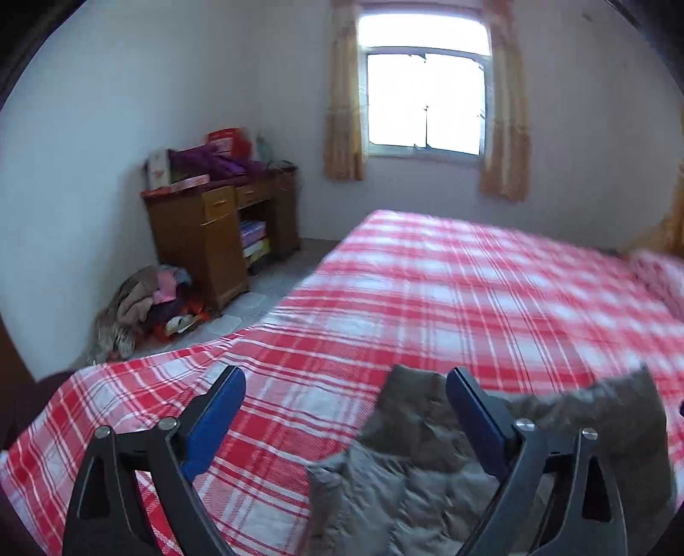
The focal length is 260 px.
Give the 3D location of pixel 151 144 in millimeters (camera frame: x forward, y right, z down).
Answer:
(1126, -1216, -953)

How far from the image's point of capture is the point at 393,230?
1.082m

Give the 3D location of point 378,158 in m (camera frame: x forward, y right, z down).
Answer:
(1.856, 0.274, -1.076)

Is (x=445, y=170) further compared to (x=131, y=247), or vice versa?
(x=445, y=170)

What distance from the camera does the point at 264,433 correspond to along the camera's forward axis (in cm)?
27.8

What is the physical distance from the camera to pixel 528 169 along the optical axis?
138.1cm

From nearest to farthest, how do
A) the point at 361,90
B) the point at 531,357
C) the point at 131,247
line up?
the point at 531,357
the point at 131,247
the point at 361,90

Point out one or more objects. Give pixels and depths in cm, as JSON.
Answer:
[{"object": "red plaid bedsheet", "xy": [470, 291], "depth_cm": 57.5}, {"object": "grey padded jacket", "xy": [448, 482], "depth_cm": 18.4}, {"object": "wooden desk", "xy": [223, 239], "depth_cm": 137.3}]

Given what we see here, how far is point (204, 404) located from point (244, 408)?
0.272 m

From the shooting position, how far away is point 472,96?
1.423 metres

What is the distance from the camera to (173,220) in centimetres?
129.7

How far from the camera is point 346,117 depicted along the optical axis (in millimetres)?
1689

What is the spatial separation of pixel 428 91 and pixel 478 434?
2275 mm

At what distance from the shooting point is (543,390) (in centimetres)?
28.8

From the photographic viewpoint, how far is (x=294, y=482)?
0.722 feet

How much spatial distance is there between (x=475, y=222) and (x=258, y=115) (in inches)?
83.88

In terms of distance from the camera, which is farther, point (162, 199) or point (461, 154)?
point (461, 154)

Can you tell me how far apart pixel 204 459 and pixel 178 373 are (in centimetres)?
40.7
